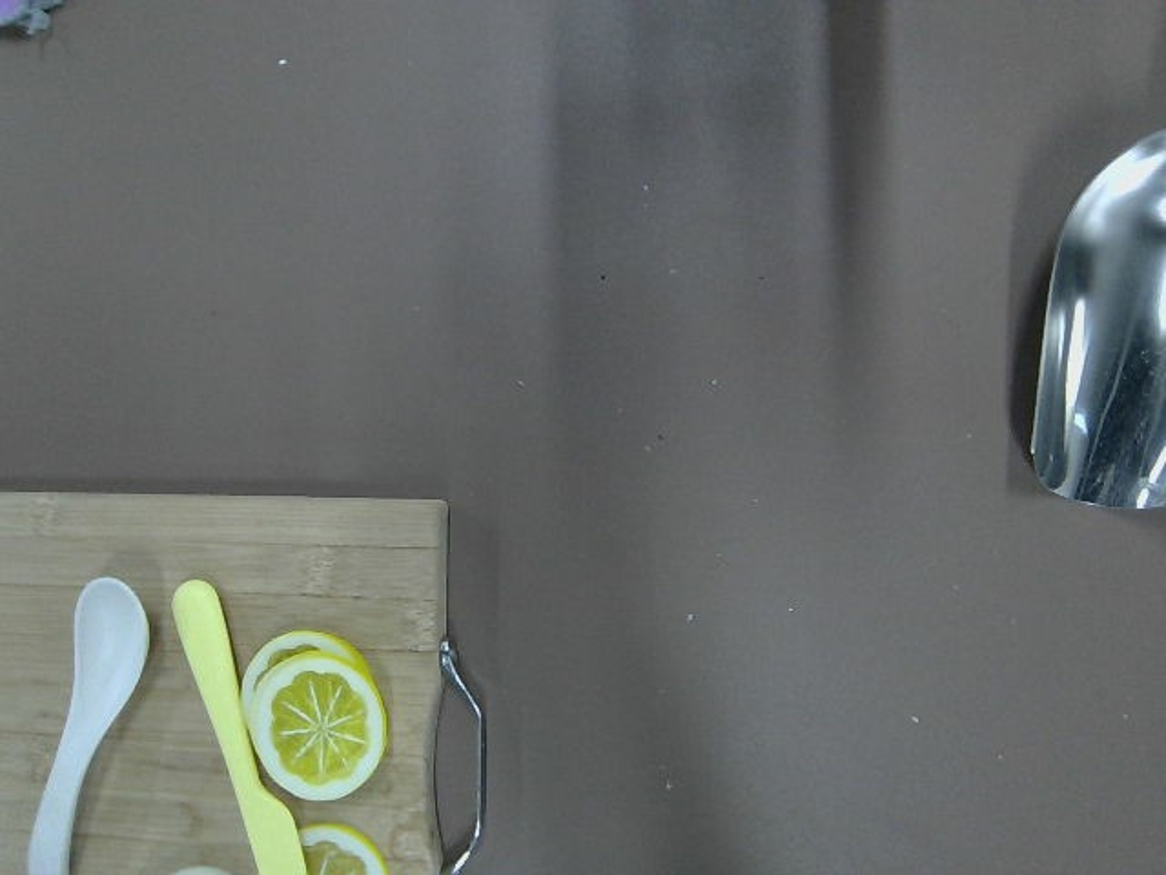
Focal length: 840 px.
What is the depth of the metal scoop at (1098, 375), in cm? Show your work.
Real size ≈ 13.0 cm
Endpoints: (1098, 175), (1098, 504)
Size in pixels = 504 − 175 = 329 px
Distance from the camera = focal length × real size / size in pixels = 840 × 13.0 / 329 = 33.2 cm
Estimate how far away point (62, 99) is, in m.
0.41
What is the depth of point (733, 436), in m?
0.37
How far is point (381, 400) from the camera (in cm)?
38.7
